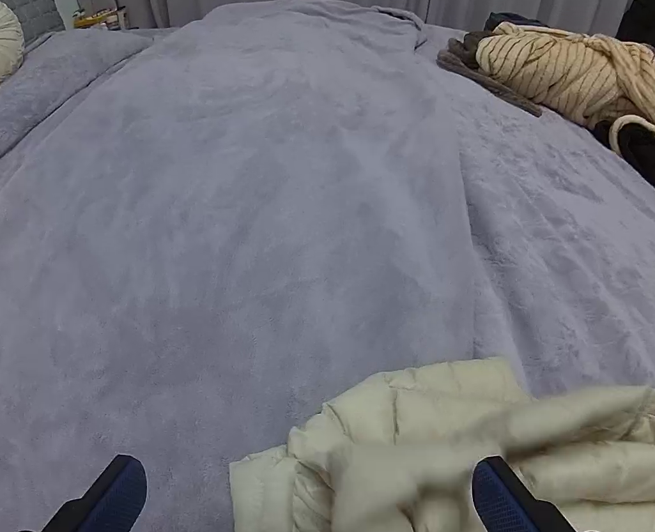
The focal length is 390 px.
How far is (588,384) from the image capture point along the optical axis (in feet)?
0.94

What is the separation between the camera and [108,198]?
1.231 feet

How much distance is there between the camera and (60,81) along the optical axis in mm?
720

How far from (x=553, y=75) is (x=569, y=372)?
0.64 metres

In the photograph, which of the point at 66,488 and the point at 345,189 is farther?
the point at 345,189

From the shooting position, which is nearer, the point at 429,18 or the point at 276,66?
the point at 276,66

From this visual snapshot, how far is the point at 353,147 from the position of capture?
0.45 m

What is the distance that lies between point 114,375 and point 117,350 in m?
0.02

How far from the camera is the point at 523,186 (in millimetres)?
479

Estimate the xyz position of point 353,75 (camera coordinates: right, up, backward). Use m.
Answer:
(0.046, 0.326, -0.612)

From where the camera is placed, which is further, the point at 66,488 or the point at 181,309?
the point at 181,309

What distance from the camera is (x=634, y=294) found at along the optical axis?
36.9 cm

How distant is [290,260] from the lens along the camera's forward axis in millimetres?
327

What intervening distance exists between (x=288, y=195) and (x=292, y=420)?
0.722ft

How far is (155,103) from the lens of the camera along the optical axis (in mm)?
518

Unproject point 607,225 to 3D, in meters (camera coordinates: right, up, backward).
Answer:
(0.397, 0.080, -0.462)

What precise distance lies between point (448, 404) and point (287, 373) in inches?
4.35

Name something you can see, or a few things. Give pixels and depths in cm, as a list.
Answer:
- lilac bed cover (241, 228): 34.6 cm
